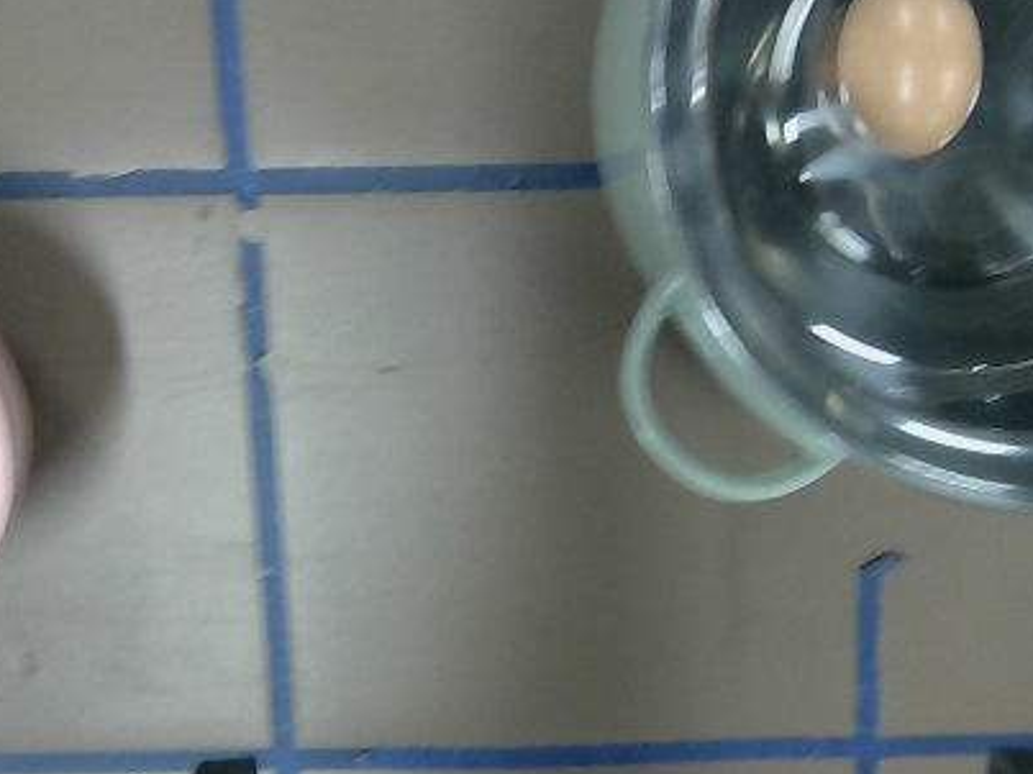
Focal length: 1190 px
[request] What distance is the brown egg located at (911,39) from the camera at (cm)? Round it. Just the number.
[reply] 35
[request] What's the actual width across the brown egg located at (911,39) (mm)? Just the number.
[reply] 49
